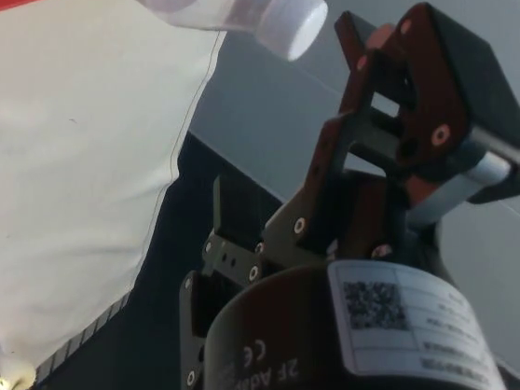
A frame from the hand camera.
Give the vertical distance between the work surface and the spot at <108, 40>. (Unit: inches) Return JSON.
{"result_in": 0.0}
